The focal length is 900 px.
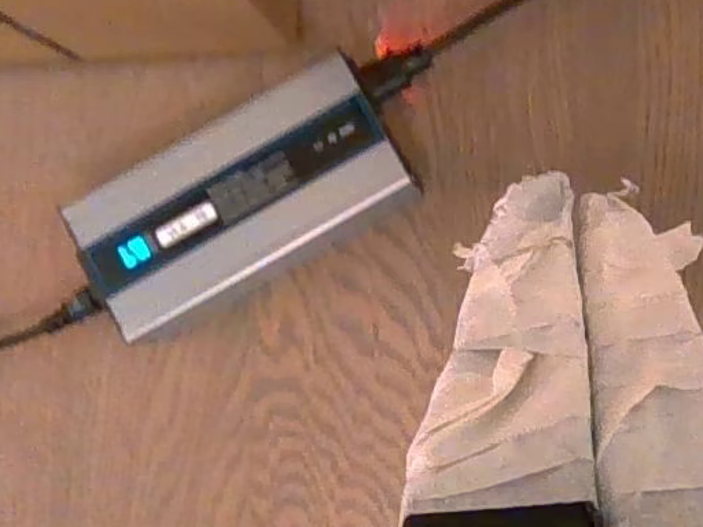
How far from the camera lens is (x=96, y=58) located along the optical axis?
0.673m

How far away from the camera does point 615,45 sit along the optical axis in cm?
62.1

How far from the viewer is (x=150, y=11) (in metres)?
0.575

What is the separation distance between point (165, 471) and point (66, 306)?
0.137m

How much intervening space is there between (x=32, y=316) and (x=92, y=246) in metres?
0.105

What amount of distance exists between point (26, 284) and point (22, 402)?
8.7cm

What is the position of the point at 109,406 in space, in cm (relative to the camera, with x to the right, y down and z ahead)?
(-17.4, 10.4, 68.6)

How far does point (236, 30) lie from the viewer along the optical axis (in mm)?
612

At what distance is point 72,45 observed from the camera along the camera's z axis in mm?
645

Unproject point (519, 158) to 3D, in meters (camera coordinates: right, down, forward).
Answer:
(0.120, -0.076, 0.628)

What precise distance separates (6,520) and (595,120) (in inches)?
20.44

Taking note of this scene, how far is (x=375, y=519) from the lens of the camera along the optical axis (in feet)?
2.095

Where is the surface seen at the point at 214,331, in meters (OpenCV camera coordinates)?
(-0.097, 0.048, 0.672)

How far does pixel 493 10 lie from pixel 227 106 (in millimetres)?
209

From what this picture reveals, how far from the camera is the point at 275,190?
0.613 m

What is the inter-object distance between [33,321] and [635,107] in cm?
46.9

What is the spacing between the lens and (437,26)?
65.2cm

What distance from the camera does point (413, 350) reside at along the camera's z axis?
0.639 m
